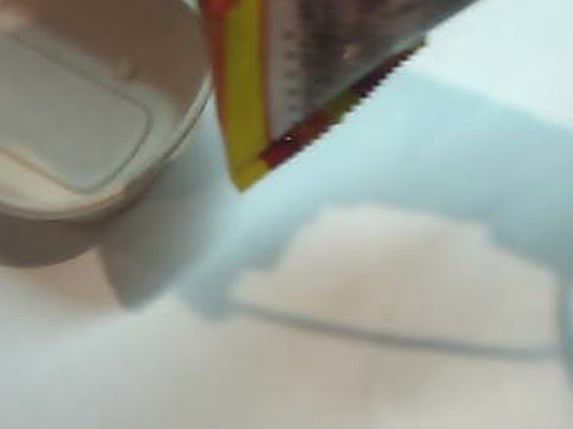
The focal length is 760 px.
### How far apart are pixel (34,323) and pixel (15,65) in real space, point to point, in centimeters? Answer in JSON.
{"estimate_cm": 12.3}

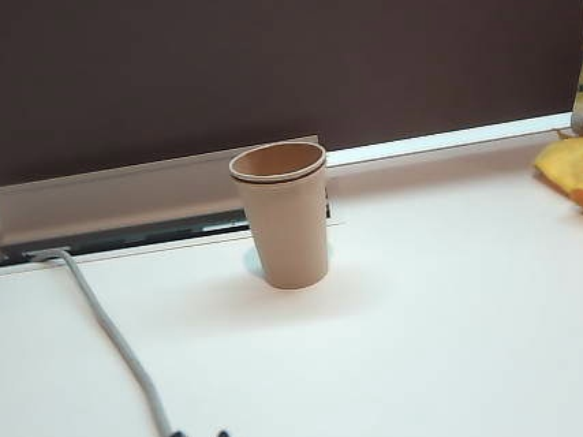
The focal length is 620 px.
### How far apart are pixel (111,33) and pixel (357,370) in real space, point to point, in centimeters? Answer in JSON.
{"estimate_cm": 44.2}

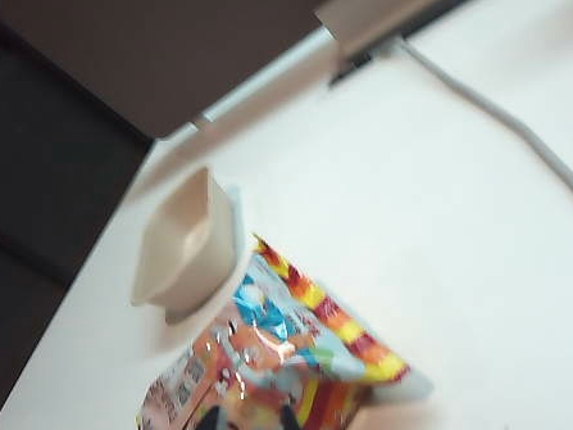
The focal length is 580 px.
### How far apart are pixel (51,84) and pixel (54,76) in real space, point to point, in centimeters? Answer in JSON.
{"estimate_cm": 6.2}

